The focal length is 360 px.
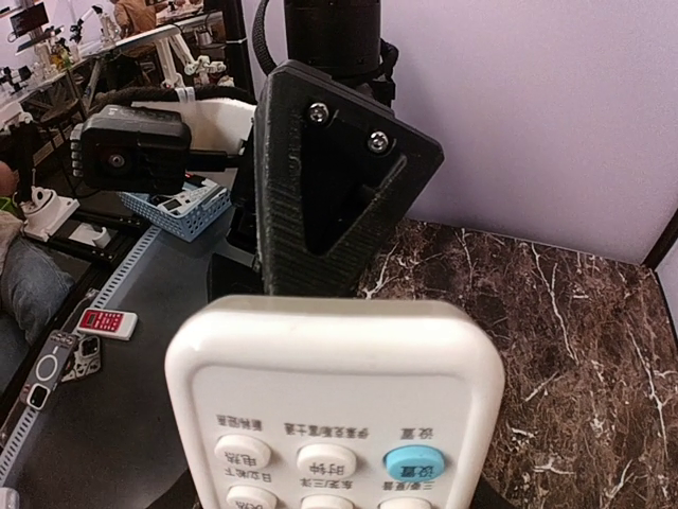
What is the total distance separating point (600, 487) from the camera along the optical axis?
361mm

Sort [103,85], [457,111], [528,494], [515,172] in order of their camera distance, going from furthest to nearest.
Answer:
[103,85], [515,172], [457,111], [528,494]

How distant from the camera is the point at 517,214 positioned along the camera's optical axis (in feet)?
2.371

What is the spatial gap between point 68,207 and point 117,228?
199 millimetres

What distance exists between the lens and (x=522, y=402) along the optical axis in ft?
1.567

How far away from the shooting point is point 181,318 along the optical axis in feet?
2.004

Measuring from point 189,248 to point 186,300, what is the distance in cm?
13.9

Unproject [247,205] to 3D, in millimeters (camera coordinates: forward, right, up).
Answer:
(160, -37, 23)

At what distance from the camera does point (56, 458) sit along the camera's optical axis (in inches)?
16.39

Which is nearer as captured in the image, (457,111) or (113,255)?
(457,111)

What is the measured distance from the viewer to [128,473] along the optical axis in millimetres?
417

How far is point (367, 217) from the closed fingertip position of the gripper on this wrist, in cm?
6.4

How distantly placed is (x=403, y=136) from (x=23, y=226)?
1.050 meters

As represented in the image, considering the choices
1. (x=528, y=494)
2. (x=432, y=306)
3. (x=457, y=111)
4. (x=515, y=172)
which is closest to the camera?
(x=432, y=306)

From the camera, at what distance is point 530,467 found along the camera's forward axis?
408mm

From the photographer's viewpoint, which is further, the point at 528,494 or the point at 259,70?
the point at 259,70

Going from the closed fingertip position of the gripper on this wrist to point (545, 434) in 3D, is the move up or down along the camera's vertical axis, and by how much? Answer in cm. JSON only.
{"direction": "down", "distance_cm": 21.8}

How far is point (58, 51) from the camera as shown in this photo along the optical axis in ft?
6.960

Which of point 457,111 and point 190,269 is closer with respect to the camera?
point 457,111

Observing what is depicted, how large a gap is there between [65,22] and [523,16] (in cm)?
388.2

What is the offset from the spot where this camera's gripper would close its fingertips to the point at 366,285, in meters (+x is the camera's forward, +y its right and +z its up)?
(0.558, 0.066, -0.003)

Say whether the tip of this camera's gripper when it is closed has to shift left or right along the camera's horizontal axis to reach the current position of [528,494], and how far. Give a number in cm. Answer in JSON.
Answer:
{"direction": "right", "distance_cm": 27.9}

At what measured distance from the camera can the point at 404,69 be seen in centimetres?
59.1

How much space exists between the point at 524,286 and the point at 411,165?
630 mm

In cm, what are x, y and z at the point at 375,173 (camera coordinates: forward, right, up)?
(12.1, 1.6, 2.8)

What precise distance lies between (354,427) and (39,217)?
1.032 metres

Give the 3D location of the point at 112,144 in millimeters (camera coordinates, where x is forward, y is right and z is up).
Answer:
(130, -91, 47)
